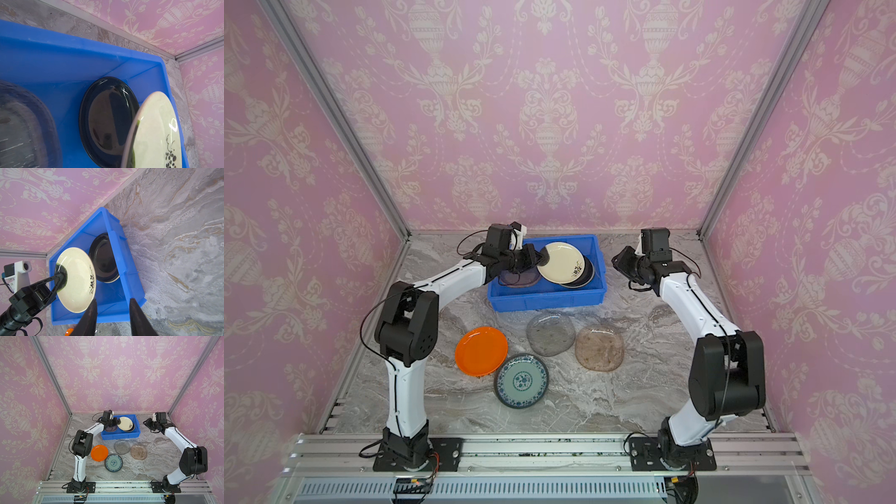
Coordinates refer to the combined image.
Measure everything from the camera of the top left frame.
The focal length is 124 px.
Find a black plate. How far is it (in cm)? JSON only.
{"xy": [108, 119], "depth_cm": 21.9}
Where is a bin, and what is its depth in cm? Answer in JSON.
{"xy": [43, 53], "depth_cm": 10.7}
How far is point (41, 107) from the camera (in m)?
0.140
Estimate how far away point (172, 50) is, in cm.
57.9
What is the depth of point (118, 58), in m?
0.162
